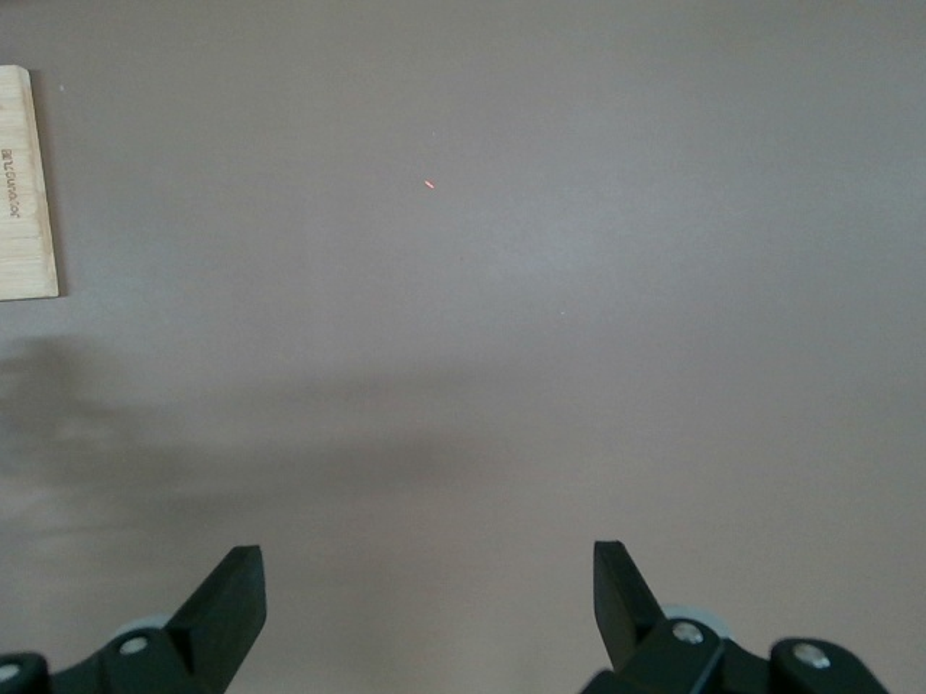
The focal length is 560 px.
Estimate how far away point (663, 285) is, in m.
0.59
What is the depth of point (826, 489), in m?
0.61
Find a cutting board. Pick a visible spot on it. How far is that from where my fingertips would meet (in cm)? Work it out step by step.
Where the fingertips would meet: pixel (429, 553), depth ≈ 16.4 cm
Cutting board: pixel (26, 256), depth ≈ 58.9 cm
Forward = object depth - fingertip depth = 58.9 - 16.4 = 42.5 cm
Right of the fingertips ≈ -45.6 cm
Down from the fingertips ≈ -15.8 cm
Total distance = √(forward² + right² + down²) = √(42.5² + (-45.6)² + (-15.8)²) = 64.3 cm
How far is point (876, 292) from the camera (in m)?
0.59
